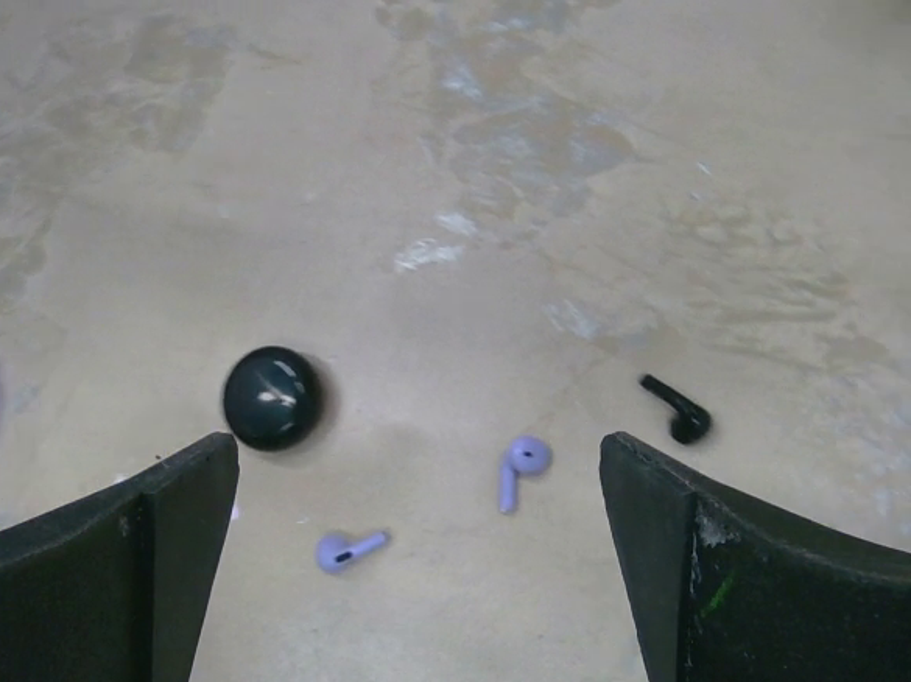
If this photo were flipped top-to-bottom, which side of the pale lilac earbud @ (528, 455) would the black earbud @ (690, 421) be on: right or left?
Right.
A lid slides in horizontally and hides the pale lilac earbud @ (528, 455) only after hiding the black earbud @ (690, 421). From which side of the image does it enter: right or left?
Right.
